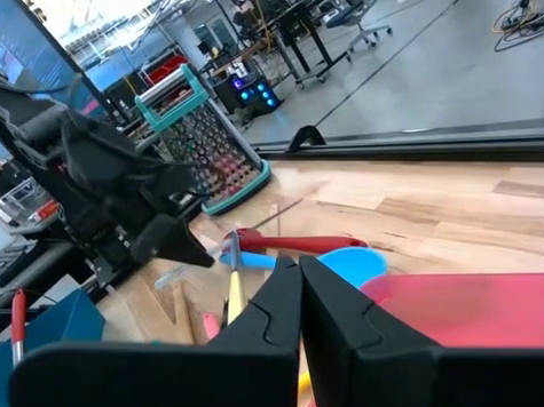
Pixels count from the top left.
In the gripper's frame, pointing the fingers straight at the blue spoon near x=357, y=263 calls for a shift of 80 millimetres to the right and 122 millimetres down.
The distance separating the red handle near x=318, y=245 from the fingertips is 323 millimetres.
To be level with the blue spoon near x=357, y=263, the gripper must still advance 222 millimetres.
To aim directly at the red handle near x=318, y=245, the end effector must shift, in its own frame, down.
